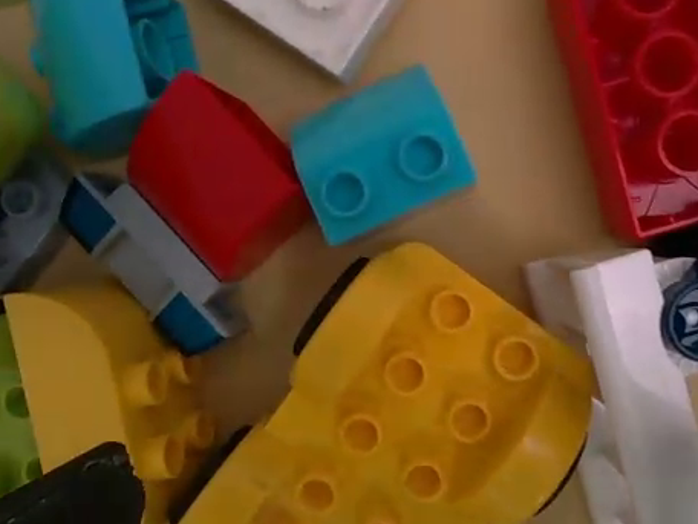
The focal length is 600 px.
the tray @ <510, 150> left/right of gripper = right
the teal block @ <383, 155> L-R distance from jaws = left: 0.8 centimetres
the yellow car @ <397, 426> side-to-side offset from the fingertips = left: 0.6 centimetres
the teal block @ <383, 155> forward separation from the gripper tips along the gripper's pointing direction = 4.4 centimetres
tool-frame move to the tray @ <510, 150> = right: 2.0 centimetres / up: 3.4 centimetres / forward: 7.0 centimetres
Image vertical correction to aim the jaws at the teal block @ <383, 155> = up
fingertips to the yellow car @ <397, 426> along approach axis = 2.8 centimetres
